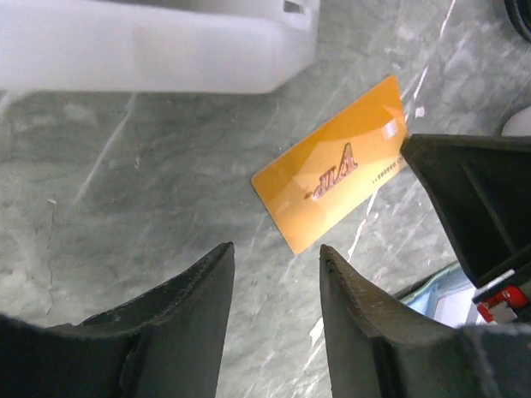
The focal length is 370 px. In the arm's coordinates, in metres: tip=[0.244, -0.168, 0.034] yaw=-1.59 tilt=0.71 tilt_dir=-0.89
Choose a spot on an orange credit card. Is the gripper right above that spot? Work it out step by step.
Orange credit card: pixel (315, 183)
Going straight down, the gripper lands at: (249, 226)
Offset right in the image ≈ 0.035 m
Offset up in the image ≈ 0.015 m
Image right, in the arm's axes = (cos(yaw), sin(yaw)) = (cos(-1.59), sin(-1.59)) = (-0.019, -1.000)
Image up, in the arm's axes = (-sin(yaw), cos(yaw)) = (1.000, -0.019)
Move = offset right × image right + offset up × image up = 0.035 × (-0.019, -1.000) + 0.015 × (1.000, -0.019) = (0.014, -0.035) m
New position = tip + move = (0.244, -0.168) + (0.014, -0.035) = (0.258, -0.203) m
Length of the move = √(0.014² + (-0.035)²) = 0.038 m
Lined up (within 0.02 m)? 0.038 ≥ 0.02, so no
